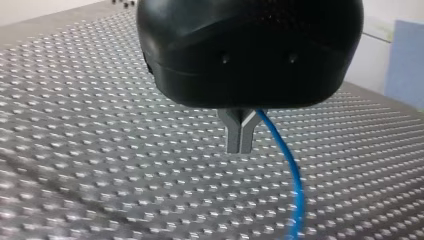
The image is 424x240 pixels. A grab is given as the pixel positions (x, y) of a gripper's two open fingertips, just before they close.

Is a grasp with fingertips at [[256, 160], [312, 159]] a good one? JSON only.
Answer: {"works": false, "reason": "slips"}

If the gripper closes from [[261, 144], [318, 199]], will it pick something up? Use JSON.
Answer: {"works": true}

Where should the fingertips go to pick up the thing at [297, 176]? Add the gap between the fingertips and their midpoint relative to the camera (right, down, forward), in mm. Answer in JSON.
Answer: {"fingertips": [[257, 142], [316, 178]], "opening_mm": 75, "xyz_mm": [78, 34, 337]}

